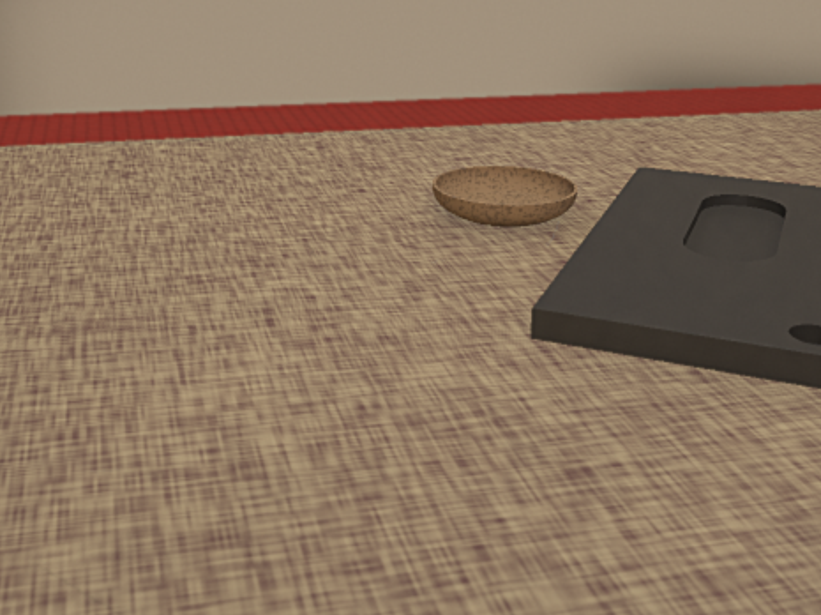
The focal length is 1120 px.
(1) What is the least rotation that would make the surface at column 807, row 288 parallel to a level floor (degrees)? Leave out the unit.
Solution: 0
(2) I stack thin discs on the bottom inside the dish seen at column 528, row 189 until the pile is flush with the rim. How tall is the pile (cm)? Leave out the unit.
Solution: 1
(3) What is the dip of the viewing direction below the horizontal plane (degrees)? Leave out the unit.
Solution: 22
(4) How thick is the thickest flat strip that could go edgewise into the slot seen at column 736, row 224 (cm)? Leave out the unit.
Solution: 3
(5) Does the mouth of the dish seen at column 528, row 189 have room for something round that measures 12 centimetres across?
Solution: No.
